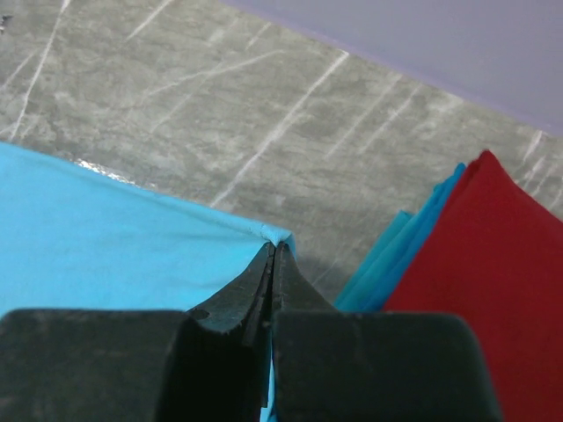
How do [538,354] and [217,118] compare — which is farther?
[217,118]

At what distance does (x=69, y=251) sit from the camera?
247 mm

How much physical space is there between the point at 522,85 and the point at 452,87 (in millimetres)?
54

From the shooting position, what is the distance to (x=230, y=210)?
0.26 metres

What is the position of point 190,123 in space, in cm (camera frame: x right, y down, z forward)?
(-7.6, -6.7, 27.0)

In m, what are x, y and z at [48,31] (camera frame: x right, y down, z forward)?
(-0.200, -0.149, 0.286)

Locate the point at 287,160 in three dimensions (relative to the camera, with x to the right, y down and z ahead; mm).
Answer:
(-1, -37, 263)

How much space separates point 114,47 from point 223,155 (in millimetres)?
132

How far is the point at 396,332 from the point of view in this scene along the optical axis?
0.03m

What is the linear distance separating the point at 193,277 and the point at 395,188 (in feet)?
0.52

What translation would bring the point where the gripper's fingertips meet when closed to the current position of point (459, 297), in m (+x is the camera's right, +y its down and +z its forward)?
(0.098, 0.029, 0.036)

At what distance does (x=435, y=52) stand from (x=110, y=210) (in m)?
0.28

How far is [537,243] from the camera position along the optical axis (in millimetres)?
197

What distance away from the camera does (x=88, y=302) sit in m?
0.24

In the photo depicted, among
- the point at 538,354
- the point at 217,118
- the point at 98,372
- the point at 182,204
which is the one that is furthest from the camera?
the point at 217,118

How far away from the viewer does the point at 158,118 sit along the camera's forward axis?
27.1 cm

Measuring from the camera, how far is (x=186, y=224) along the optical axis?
0.24 metres

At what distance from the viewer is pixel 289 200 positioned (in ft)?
0.85

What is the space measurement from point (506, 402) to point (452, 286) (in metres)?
0.06

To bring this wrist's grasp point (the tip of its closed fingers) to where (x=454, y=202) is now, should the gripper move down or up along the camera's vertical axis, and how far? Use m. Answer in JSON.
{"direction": "up", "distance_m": 0.022}

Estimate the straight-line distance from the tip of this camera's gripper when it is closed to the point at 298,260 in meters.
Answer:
0.10

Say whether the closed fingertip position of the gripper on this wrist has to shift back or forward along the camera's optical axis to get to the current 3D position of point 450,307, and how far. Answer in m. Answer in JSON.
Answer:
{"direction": "forward", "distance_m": 0.035}

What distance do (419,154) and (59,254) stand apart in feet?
0.90

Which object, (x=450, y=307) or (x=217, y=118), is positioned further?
(x=217, y=118)

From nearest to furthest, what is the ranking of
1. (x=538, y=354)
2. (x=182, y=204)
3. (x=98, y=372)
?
(x=98, y=372)
(x=538, y=354)
(x=182, y=204)

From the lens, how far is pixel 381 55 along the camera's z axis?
10.77 inches

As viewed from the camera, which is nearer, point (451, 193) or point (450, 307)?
point (450, 307)
